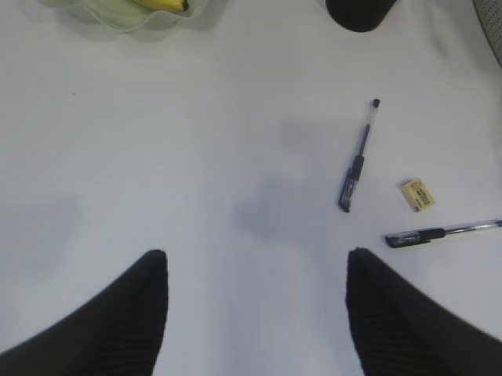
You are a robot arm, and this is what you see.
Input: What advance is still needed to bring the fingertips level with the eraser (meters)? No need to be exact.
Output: 0.28m
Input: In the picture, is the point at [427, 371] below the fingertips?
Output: Yes
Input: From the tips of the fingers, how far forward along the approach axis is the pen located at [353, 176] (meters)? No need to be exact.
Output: 0.29m
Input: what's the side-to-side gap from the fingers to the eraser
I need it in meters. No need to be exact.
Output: Right: 0.18m
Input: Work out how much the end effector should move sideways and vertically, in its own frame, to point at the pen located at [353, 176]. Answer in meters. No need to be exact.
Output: Right: 0.11m / down: 0.08m
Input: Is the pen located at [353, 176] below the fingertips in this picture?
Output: No
